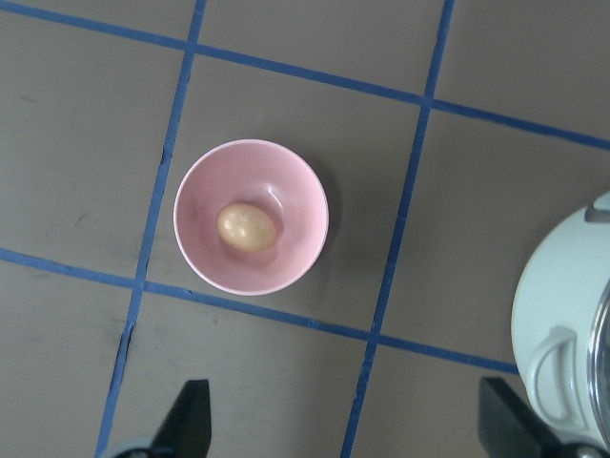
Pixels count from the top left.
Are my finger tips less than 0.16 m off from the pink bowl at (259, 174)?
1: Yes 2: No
2
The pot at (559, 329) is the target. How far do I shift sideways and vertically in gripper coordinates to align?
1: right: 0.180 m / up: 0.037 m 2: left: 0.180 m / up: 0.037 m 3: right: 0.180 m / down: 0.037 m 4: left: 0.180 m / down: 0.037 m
3
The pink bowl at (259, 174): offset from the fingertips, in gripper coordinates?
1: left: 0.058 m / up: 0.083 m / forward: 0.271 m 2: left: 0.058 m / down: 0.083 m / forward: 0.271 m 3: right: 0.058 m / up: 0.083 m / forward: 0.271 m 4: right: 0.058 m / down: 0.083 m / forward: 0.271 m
1
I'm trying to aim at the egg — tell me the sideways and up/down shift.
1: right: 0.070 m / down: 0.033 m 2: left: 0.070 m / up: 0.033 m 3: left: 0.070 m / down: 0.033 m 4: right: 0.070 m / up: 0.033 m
2
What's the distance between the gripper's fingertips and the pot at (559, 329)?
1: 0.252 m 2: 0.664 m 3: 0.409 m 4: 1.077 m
1
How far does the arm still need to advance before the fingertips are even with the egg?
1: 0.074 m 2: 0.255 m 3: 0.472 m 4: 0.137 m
2
